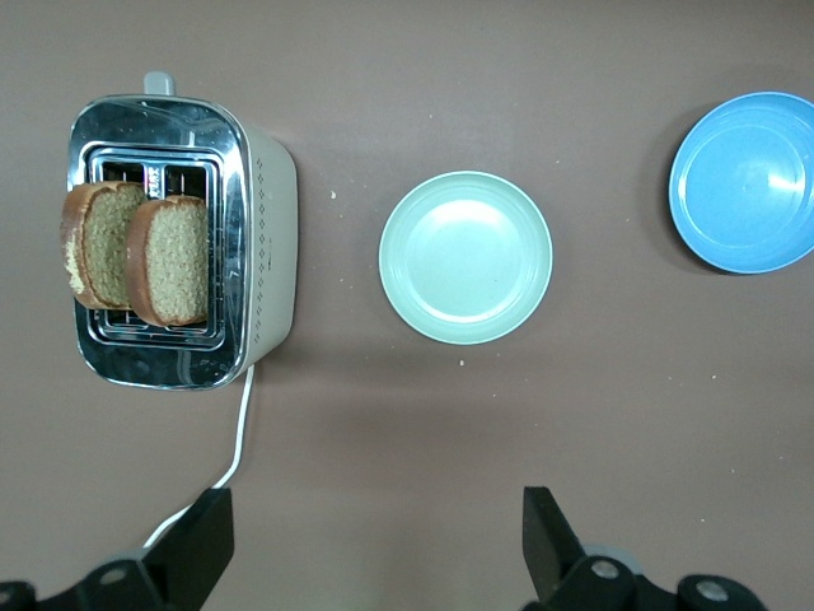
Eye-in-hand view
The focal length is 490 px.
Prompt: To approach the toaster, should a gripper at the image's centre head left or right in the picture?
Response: left

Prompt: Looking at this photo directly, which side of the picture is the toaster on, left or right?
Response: left

